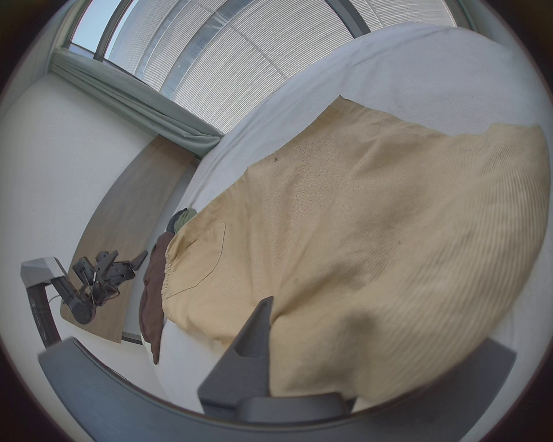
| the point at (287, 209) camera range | 13.3 centimetres |
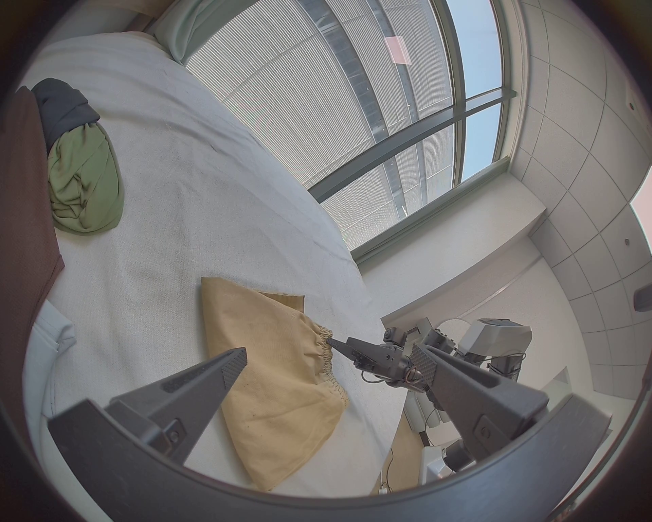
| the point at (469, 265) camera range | 164.6 centimetres |
